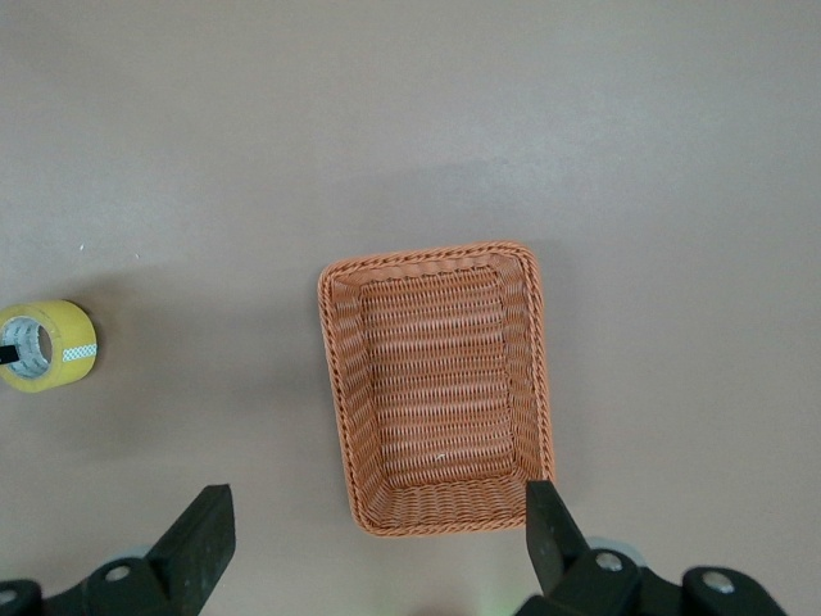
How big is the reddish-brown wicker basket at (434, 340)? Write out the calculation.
Real size ≈ 33.5 cm
Edge pixels: (425, 250), (457, 531)
Size in pixels = √((457 − 425)² + (531 − 250)²) = 283 px
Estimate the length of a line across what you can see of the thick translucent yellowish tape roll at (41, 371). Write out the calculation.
Real size ≈ 10.6 cm
Edge pixels: (48, 302), (48, 388)
Size in pixels = 388 − 302 = 86 px
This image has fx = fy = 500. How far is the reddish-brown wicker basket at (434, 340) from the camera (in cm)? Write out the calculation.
Depth = focal length × real size ÷ size in pixels = 500 × 33.5 ÷ 283 = 59.2 cm
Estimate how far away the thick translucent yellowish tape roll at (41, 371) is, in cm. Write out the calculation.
Depth = focal length × real size ÷ size in pixels = 500 × 10.6 ÷ 86 = 61.6 cm
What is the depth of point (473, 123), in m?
0.566
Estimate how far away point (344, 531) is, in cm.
66.7
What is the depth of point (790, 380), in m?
0.590
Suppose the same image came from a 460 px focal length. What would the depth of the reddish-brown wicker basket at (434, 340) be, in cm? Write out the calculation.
Depth = focal length × real size ÷ size in pixels = 460 × 33.5 ÷ 283 = 54.5 cm
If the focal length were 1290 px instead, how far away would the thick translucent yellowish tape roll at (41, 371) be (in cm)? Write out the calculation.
Depth = focal length × real size ÷ size in pixels = 1290 × 10.6 ÷ 86 = 159.0 cm
